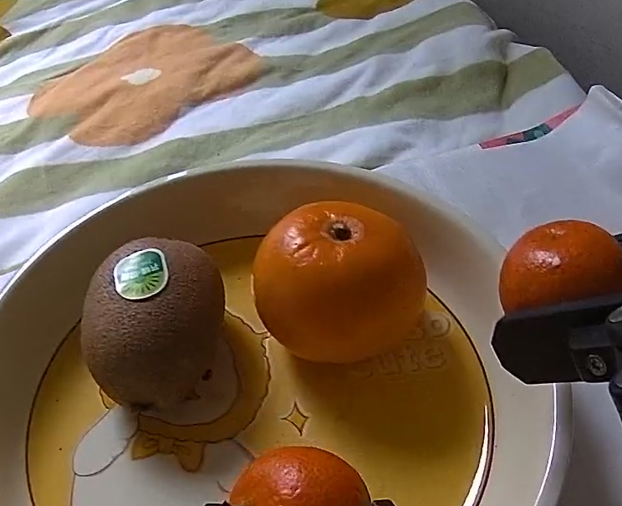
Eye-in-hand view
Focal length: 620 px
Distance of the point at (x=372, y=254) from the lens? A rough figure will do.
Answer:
roughly 19 cm
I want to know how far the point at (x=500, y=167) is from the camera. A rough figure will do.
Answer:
roughly 30 cm
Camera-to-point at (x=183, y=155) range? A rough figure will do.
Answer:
roughly 62 cm
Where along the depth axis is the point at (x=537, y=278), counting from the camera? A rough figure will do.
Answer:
roughly 15 cm
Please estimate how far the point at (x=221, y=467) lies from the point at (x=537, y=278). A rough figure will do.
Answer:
roughly 11 cm
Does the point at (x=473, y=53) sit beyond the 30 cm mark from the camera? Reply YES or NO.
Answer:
YES
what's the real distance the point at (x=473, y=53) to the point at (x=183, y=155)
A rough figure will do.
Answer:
roughly 35 cm
